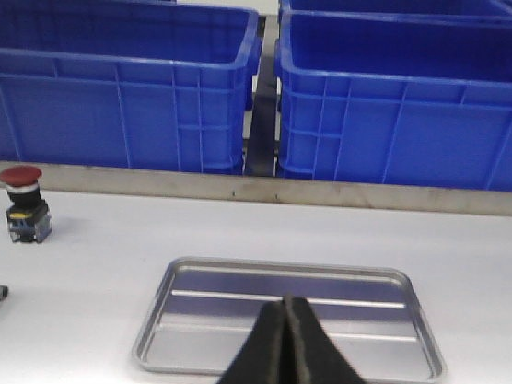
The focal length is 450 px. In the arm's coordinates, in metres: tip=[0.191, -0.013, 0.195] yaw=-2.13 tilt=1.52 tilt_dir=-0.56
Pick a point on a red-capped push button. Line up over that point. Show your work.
Red-capped push button: at (20, 175)
Spot straight below the gripper: below the picture
Error right in the picture: about -0.255 m
Error up in the picture: about 0.336 m
Picture right, in the arm's axes = (cos(yaw), sin(yaw)) = (cos(-2.13), sin(-2.13)) = (-0.531, -0.848)
Picture up, in the arm's axes = (-sin(yaw), cos(yaw)) = (0.848, -0.531)
Move = error right * picture right + error up * picture up = -0.255 * (-0.531, -0.848) + 0.336 * (0.848, -0.531) = (0.420, 0.038) m
Target = tip + move = (0.191, -0.013) + (0.420, 0.038) = (0.611, 0.025) m
Length of the move = sqrt(0.420^2 + 0.038^2) = 0.422 m
Lined up already (within 0.02 m)? 0.422 >= 0.02, so no
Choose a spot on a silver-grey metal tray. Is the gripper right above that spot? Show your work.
Silver-grey metal tray: at (209, 299)
Spot straight below the gripper: below the picture
Error right in the picture: about -0.055 m
Error up in the picture: about 0.251 m
Picture right, in the arm's axes = (cos(yaw), sin(yaw)) = (cos(-2.13), sin(-2.13)) = (-0.531, -0.848)
Picture up, in the arm's axes = (-sin(yaw), cos(yaw)) = (0.848, -0.531)
Move = error right * picture right + error up * picture up = -0.055 * (-0.531, -0.848) + 0.251 * (0.848, -0.531) = (0.242, -0.087) m
Target = tip + move = (0.191, -0.013) + (0.242, -0.087) = (0.433, -0.100) m
Length of the move = sqrt(0.242^2 + (-0.087)^2) = 0.257 m
Lined up (within 0.02 m)? 0.257 >= 0.02, so no
